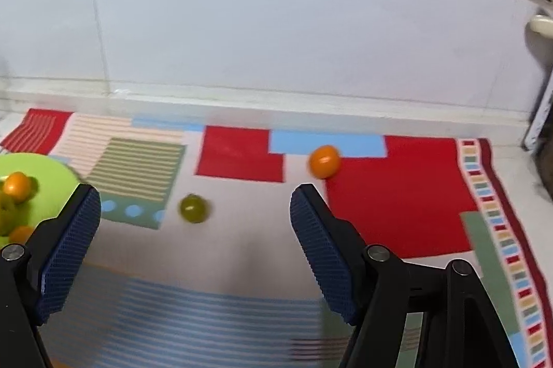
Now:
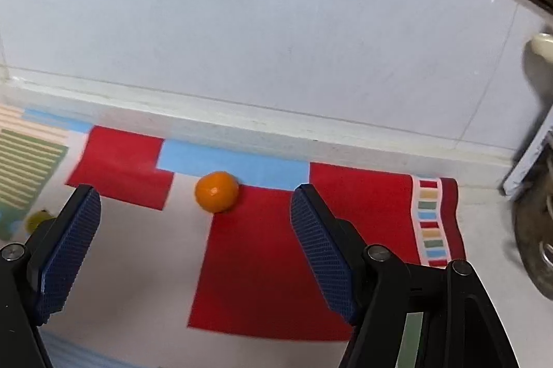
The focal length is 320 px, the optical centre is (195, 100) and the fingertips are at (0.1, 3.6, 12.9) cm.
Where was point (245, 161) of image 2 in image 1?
[337, 138]
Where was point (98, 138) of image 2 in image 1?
[212, 135]
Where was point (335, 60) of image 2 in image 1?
[392, 54]
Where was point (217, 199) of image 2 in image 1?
[328, 166]
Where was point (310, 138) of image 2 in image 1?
[379, 116]
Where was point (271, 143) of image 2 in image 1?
[351, 123]
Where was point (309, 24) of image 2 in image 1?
[373, 29]
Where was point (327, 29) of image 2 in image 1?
[385, 31]
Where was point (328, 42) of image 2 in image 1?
[386, 41]
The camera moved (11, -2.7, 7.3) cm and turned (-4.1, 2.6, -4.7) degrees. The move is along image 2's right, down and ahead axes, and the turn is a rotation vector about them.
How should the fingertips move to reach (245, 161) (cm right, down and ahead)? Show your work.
In image 1: (337, 138)
Lens distortion: too large to triangulate
Estimated depth ≈ 33.0 cm
Right of the camera ≈ 5.3 cm
Down from the camera ≈ 6.4 cm
From the fingertips = (right, down, depth) - fingertips = (5.3, 6.4, 33.0) - (0.1, 3.6, 12.9) = (5.2, 2.8, 20.1) cm
Between the fingers? no
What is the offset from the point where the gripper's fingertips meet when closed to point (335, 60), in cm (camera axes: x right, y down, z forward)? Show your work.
In image 1: (392, 54)
Lens distortion: too large to triangulate
Estimated depth ≈ 28.5 cm
Right of the camera ≈ 13.4 cm
Down from the camera ≈ -3.9 cm
From the fingertips = (right, down, depth) - fingertips = (13.4, -3.9, 28.5) - (0.1, 3.6, 12.9) = (13.3, -7.5, 15.6) cm
Between the fingers? no
